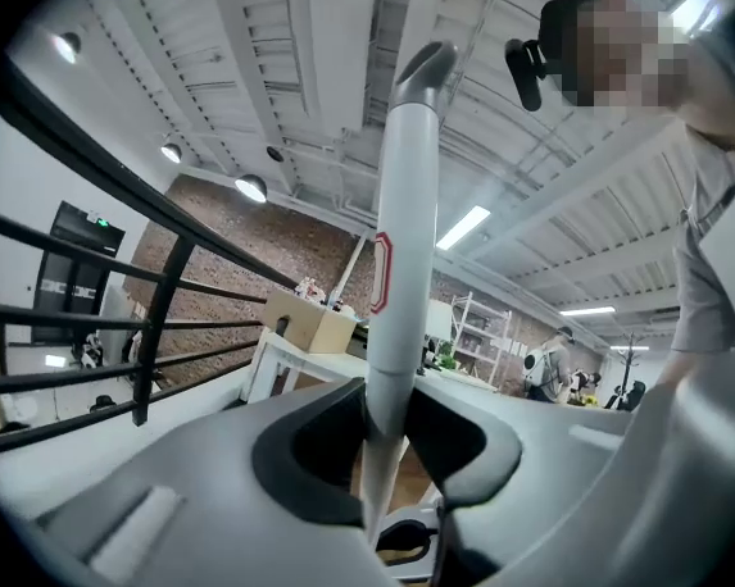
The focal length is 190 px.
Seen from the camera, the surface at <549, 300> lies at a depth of 388 centimetres.
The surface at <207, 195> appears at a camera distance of 368 centimetres.
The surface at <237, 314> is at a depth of 344 centimetres.
